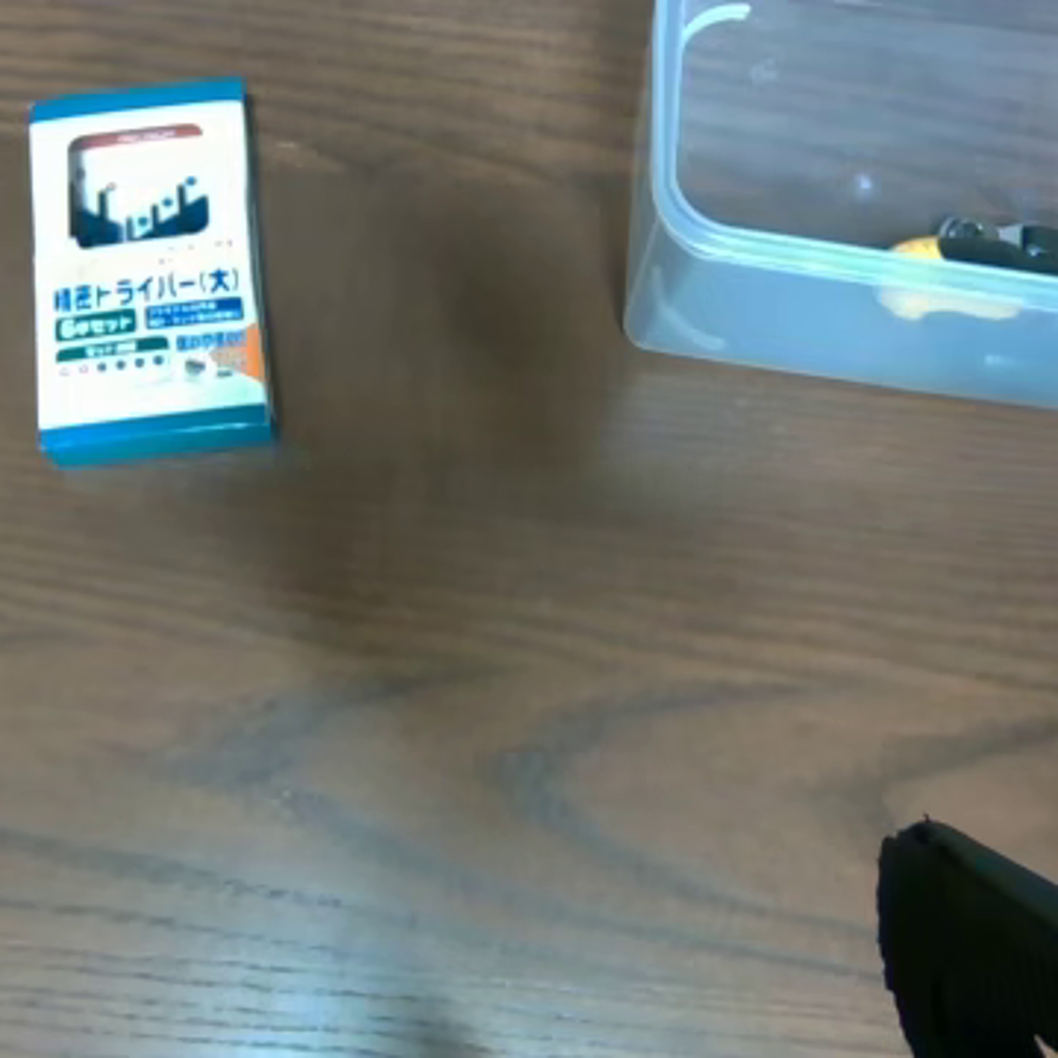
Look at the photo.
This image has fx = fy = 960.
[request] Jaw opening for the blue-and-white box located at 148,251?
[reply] about 77 mm
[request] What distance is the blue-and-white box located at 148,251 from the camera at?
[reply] about 326 mm
